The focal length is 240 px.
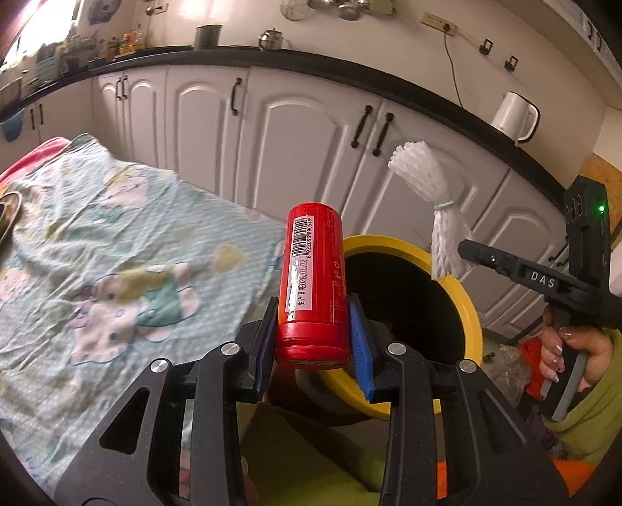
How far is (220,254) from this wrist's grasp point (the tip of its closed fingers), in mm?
118

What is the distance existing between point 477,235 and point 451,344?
458 mm

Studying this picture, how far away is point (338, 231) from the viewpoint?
0.438ft

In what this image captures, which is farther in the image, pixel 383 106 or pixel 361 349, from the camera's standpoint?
pixel 383 106

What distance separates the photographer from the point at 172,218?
224 mm

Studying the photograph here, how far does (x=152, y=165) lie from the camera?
92.4cm

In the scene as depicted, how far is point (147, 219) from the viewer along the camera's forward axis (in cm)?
21.4

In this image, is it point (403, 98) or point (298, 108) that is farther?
point (298, 108)

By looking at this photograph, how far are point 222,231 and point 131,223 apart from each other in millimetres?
107

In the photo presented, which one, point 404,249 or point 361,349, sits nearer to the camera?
point 361,349

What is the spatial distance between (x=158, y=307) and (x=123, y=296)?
0.036 metres

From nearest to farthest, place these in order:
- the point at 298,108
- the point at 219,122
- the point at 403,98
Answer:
the point at 403,98
the point at 298,108
the point at 219,122

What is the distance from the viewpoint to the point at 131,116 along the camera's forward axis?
776 millimetres

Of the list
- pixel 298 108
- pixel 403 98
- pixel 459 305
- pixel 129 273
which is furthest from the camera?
pixel 298 108

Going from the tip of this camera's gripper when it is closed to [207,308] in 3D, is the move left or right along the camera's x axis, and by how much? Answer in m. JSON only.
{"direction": "left", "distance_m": 0.080}

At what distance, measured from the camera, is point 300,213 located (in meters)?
0.134

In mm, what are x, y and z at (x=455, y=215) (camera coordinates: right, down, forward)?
(129, -29, 186)

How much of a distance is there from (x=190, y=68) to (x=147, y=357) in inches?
34.79

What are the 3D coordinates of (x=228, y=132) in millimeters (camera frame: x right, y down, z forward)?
(-275, -385, 698)

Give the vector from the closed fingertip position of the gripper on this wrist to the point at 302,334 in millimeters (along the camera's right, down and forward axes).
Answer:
(-3, 0, -39)

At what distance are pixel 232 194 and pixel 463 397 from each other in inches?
36.05

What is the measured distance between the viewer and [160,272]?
175mm

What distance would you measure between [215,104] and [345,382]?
82.4cm

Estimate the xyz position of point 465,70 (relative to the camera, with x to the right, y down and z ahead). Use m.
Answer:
(0.684, -0.784, 0.666)

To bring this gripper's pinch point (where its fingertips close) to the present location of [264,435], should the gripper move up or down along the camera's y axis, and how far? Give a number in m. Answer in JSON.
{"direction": "down", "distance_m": 0.151}

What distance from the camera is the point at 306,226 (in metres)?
0.127

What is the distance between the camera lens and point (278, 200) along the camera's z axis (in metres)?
0.801
